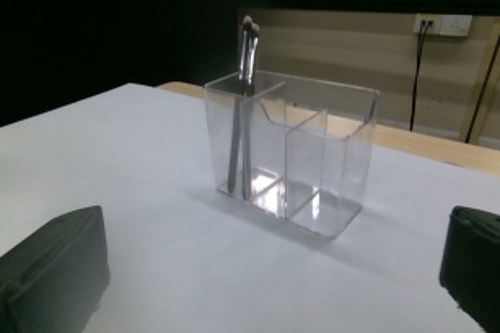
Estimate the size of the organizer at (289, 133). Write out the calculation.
Real size ≈ 13.1 cm
Edges: (210, 139), (368, 165)
Apparent size = sqrt((368 - 210)^2 + (165 - 139)^2) = 160 px
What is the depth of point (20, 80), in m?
0.783
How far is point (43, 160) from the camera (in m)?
0.418
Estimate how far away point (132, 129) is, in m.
0.477
